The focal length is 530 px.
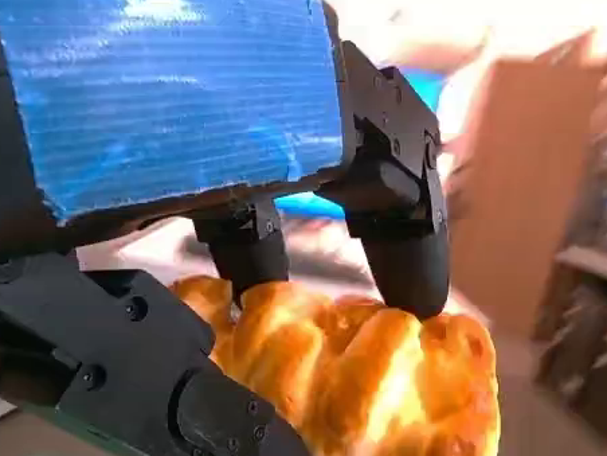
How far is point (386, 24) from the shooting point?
4.037 metres

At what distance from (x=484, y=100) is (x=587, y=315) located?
1655 mm

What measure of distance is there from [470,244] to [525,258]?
38.0cm

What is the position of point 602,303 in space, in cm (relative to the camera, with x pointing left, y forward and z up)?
(-144.2, 241.2, -36.1)

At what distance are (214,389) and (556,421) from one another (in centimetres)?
277.9

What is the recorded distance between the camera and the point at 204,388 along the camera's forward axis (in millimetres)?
92

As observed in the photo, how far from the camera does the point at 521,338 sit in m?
3.191

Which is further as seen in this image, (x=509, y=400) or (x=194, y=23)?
(x=509, y=400)

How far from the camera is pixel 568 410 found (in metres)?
2.430

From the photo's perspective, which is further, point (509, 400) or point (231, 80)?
point (509, 400)

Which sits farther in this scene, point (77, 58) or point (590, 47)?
point (590, 47)

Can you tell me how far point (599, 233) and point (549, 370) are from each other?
888mm

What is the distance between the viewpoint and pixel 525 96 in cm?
333.9

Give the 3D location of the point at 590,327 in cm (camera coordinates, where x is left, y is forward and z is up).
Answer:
(-140.9, 245.3, -48.6)

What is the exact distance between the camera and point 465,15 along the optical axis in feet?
12.498

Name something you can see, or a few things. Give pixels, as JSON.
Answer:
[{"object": "bread", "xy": [372, 404]}]

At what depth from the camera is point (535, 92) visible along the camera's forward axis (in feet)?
10.834

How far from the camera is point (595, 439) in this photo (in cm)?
217.6
